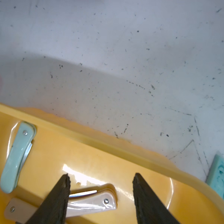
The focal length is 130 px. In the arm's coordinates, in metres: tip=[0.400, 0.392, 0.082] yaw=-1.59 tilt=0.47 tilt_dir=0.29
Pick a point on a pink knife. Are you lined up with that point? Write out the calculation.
Pink knife: at (92, 201)
Going straight down, the gripper lands at: (107, 154)
Error right in the picture: about -0.017 m
Error up in the picture: about -0.053 m
Picture right, in the arm's axes = (cos(yaw), sin(yaw)) = (cos(-1.59), sin(-1.59)) = (-0.019, -1.000)
Picture up, in the arm's axes = (-sin(yaw), cos(yaw)) = (1.000, -0.019)
Move = error right * picture right + error up * picture up = -0.017 * (-0.019, -1.000) + (-0.053) * (1.000, -0.019) = (-0.053, 0.018) m
New position = tip + move = (0.400, 0.392) + (-0.053, 0.018) = (0.347, 0.410) m
Length of the move = sqrt((-0.053)^2 + 0.018^2) = 0.056 m
Lined up (within 0.02 m)? 0.056 >= 0.02, so no
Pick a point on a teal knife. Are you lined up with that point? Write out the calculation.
Teal knife: at (16, 157)
Going straight down, the gripper lands at: (107, 154)
Error right in the picture: about -0.116 m
Error up in the picture: about -0.008 m
Picture right, in the arm's axes = (cos(yaw), sin(yaw)) = (cos(-1.59), sin(-1.59)) = (-0.019, -1.000)
Picture up, in the arm's axes = (-sin(yaw), cos(yaw)) = (1.000, -0.019)
Move = error right * picture right + error up * picture up = -0.116 * (-0.019, -1.000) + (-0.008) * (1.000, -0.019) = (-0.006, 0.116) m
New position = tip + move = (0.400, 0.392) + (-0.006, 0.116) = (0.394, 0.508) m
Length of the move = sqrt((-0.006)^2 + 0.116^2) = 0.116 m
Lined up (within 0.02 m)? 0.116 >= 0.02, so no
